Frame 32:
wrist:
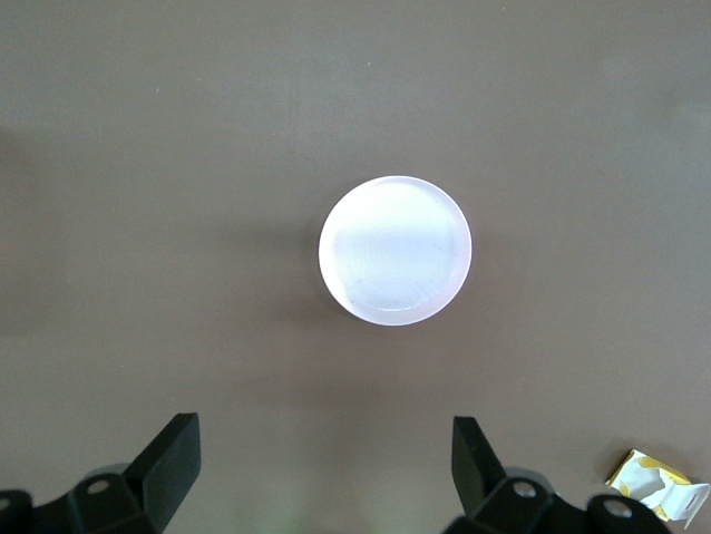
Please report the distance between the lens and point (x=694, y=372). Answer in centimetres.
around 59.3 centimetres
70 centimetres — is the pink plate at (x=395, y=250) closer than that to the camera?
yes
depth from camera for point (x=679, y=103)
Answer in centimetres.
around 50.6 centimetres
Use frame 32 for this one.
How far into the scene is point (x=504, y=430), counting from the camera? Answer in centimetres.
around 60.6 centimetres
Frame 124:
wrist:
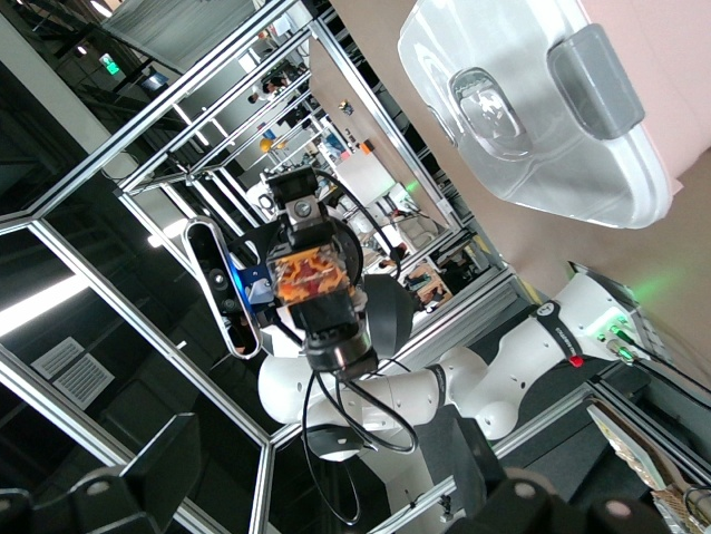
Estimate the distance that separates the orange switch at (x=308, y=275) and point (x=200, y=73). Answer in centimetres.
around 138.1 centimetres
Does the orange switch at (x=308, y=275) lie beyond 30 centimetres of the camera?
no
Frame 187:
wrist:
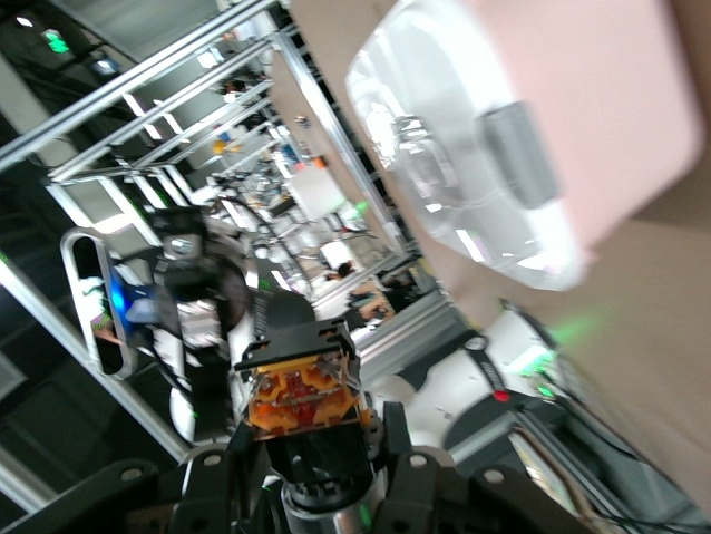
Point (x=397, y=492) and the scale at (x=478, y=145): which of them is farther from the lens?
the scale at (x=478, y=145)
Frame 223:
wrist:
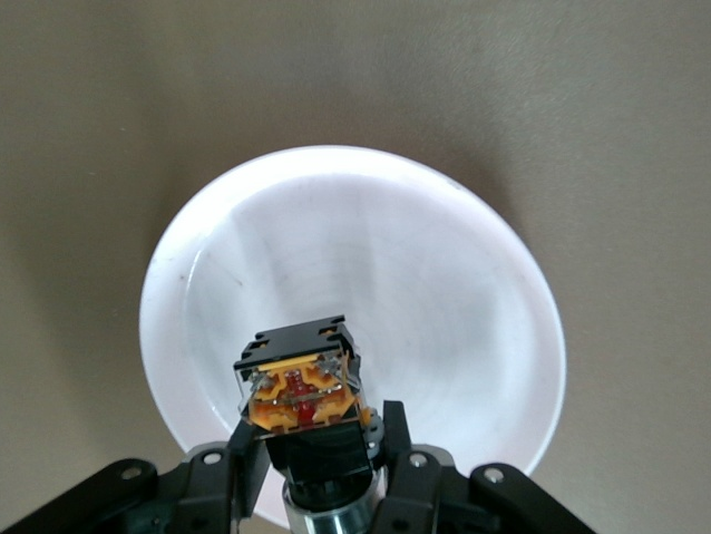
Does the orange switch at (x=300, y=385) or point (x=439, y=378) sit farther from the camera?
point (x=439, y=378)
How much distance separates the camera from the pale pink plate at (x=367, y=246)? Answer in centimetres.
around 18.0 centimetres
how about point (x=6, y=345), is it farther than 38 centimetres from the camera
no
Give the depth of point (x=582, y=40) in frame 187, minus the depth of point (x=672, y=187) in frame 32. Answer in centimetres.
-27.5 centimetres
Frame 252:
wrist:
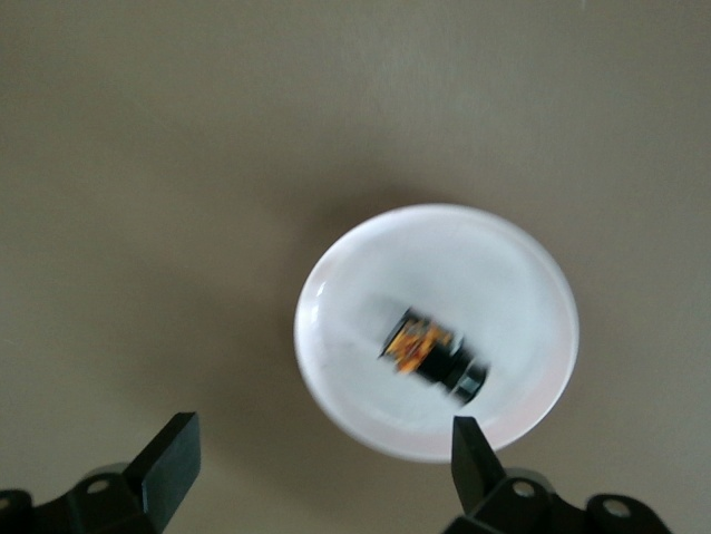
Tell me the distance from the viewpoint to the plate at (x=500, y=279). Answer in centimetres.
around 28.0 centimetres
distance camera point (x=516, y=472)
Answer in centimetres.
around 31.6 centimetres
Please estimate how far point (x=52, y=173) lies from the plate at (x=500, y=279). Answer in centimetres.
around 32.9 centimetres
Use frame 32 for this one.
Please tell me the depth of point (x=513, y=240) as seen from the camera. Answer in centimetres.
around 54.0 centimetres
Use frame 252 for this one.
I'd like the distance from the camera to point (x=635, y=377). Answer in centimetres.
around 29.1 centimetres
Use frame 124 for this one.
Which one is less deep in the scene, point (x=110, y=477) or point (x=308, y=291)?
point (x=110, y=477)
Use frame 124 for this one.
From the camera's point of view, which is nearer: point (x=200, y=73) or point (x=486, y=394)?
point (x=486, y=394)
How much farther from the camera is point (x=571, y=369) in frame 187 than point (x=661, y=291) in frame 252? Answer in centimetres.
57.1 centimetres
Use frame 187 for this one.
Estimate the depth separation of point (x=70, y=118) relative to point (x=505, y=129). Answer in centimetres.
around 107.5 centimetres
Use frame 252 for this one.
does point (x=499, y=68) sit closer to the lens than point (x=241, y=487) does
yes
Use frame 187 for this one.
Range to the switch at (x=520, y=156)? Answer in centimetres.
around 25.6 centimetres
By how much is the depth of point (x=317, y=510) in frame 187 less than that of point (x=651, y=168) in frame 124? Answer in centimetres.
13.3 centimetres
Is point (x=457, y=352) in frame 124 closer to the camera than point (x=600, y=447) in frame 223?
no
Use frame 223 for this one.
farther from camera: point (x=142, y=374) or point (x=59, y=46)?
point (x=142, y=374)
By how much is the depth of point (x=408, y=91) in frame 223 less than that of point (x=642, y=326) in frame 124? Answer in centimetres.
64.6 centimetres
